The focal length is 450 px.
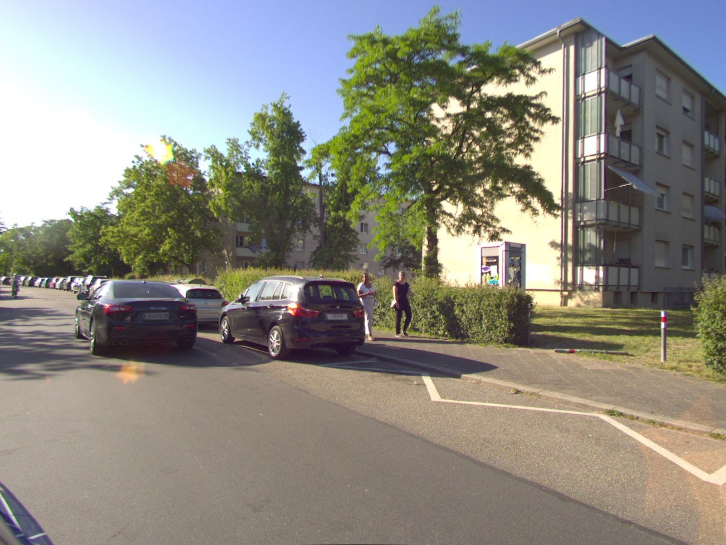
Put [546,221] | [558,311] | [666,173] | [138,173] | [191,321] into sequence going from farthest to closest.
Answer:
[138,173], [666,173], [546,221], [558,311], [191,321]

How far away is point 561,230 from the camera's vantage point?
64.7 ft

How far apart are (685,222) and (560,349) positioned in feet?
63.8

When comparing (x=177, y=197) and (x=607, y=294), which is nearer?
(x=607, y=294)

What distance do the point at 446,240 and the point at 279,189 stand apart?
75.5ft

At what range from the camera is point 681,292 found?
65.4 ft

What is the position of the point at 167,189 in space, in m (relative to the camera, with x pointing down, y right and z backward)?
(-8.28, -19.98, -46.04)

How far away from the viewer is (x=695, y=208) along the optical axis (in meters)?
24.5

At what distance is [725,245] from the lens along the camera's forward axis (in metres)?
27.5

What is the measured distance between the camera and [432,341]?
36.5 ft

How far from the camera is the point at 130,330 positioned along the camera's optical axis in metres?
7.32

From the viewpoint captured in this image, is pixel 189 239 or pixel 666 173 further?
pixel 189 239

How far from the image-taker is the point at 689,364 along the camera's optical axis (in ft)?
26.0

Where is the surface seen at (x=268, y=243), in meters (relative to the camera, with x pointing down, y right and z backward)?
(-2.79, -9.27, -44.38)

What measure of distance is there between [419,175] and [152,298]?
886cm

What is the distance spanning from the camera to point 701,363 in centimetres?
807

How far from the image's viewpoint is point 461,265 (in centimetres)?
2421

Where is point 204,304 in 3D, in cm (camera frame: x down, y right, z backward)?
(56, -291, -826)

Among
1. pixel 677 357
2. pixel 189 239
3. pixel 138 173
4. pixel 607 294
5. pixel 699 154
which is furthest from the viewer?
pixel 138 173

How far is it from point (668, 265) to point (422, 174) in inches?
628

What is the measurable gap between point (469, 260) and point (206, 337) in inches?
702

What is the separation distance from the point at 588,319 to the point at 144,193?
4796 cm

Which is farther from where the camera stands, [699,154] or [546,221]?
[699,154]
